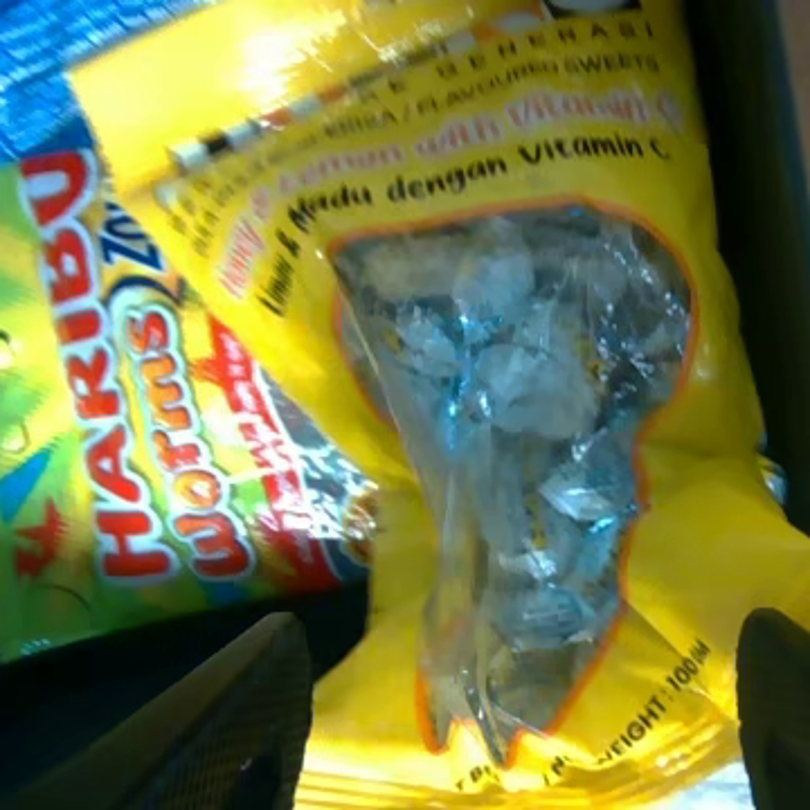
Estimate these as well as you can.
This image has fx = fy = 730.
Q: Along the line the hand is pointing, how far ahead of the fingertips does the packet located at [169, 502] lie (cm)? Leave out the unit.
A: 7.5
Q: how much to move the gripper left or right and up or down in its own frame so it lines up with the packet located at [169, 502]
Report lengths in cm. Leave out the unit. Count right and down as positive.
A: (-8.3, 2.3)
